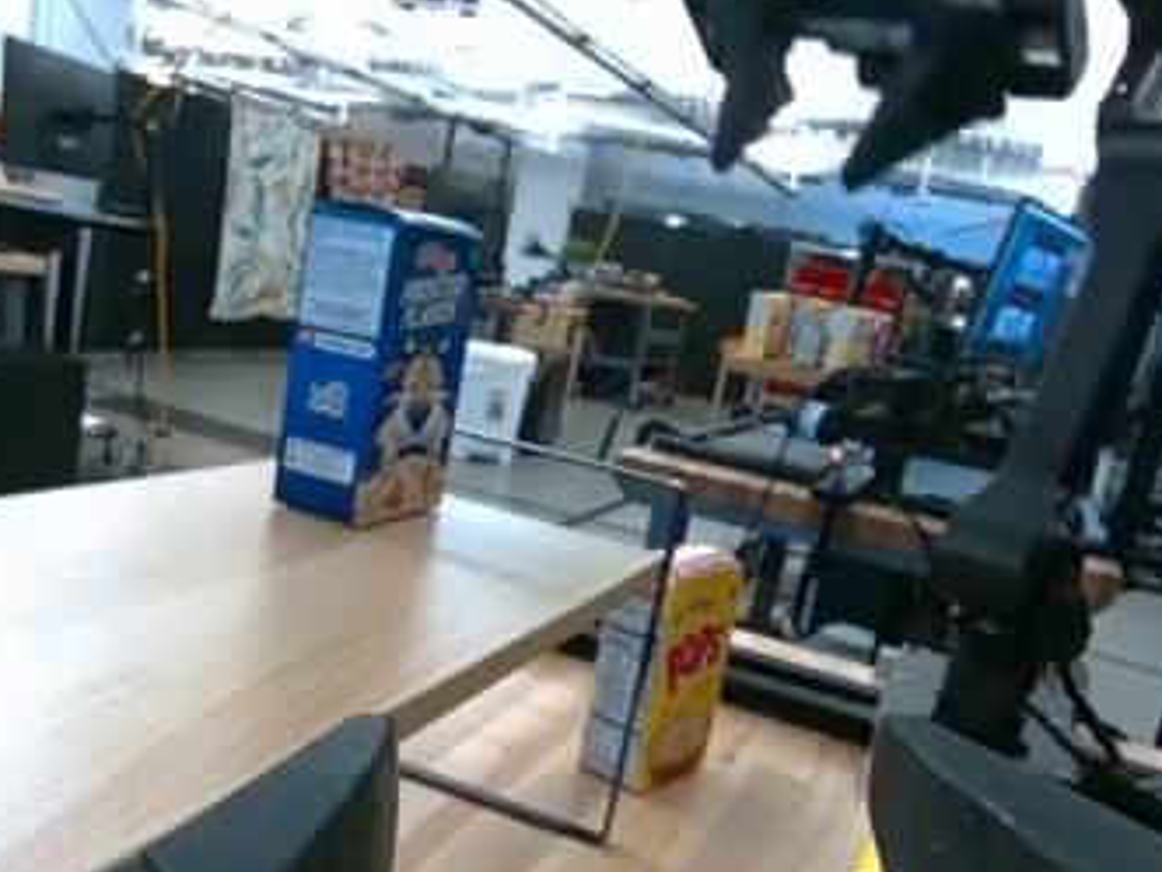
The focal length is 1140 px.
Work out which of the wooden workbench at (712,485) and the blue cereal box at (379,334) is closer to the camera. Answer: blue cereal box
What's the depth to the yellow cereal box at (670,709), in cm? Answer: 61.5
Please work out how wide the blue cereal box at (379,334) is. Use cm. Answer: 7.3
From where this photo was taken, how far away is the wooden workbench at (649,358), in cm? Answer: 485.3
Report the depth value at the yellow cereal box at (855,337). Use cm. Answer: 212.7
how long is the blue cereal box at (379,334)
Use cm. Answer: 12.1
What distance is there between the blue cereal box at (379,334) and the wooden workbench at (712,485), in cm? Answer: 143.5
